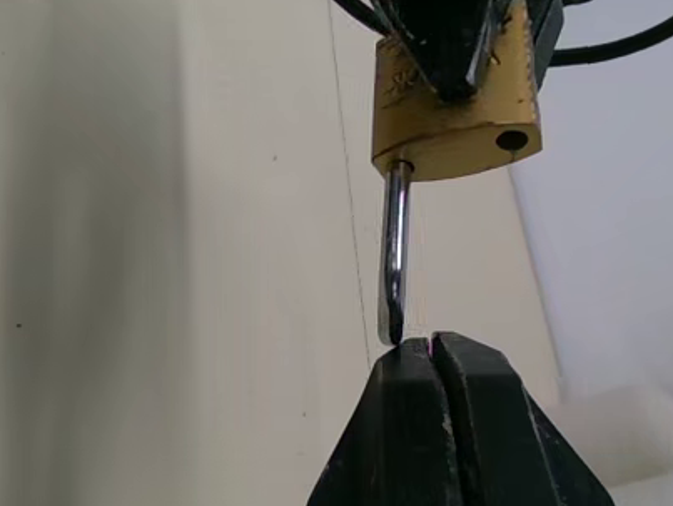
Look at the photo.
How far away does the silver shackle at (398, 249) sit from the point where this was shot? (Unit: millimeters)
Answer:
97
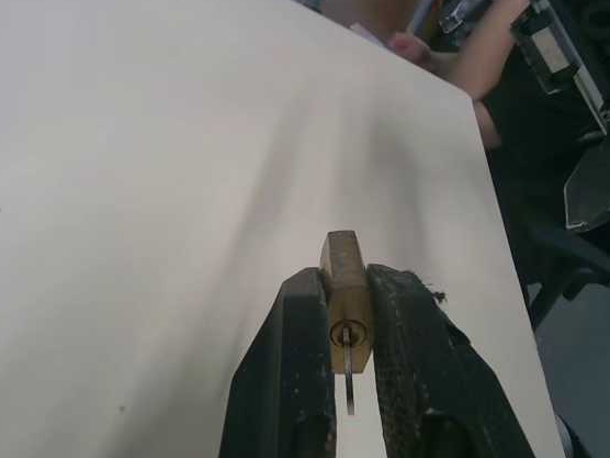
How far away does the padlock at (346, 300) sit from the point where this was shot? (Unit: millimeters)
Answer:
89
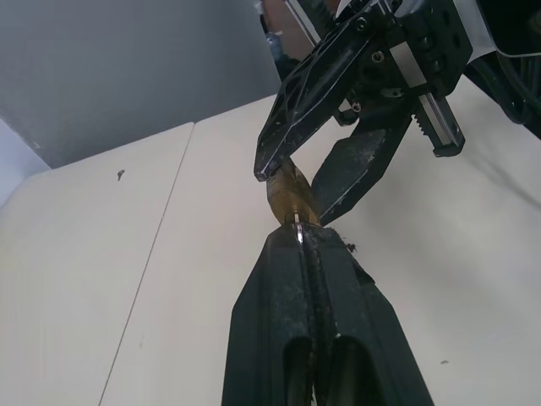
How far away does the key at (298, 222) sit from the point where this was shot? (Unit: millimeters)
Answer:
97
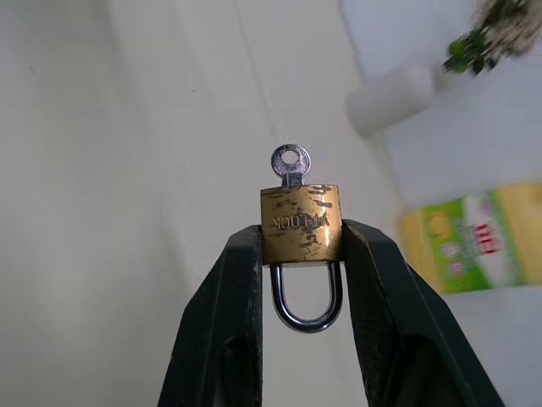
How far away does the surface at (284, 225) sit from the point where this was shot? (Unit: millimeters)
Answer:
94
